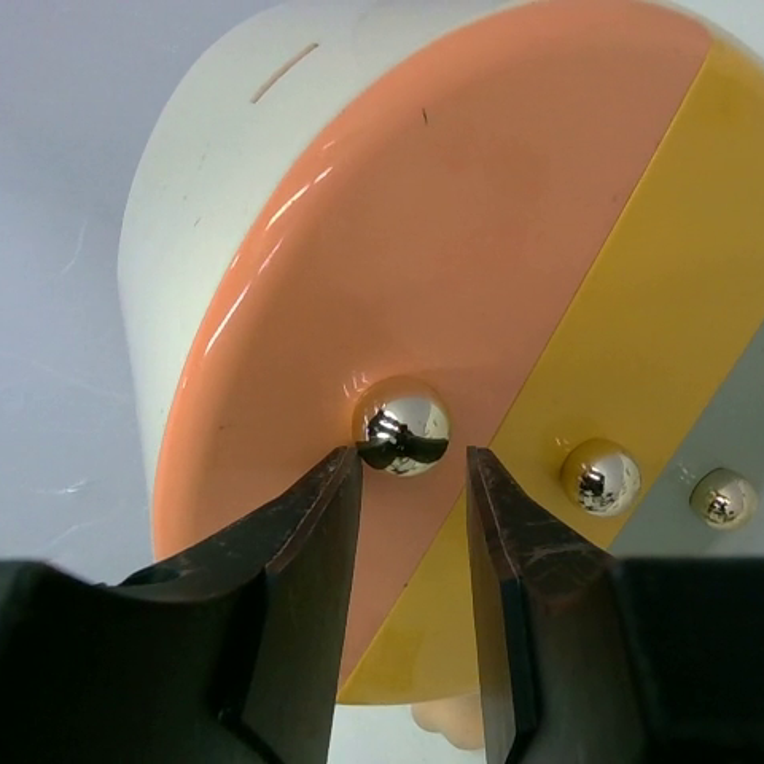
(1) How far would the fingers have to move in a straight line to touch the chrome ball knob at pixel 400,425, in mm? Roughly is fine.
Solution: 14 millimeters.
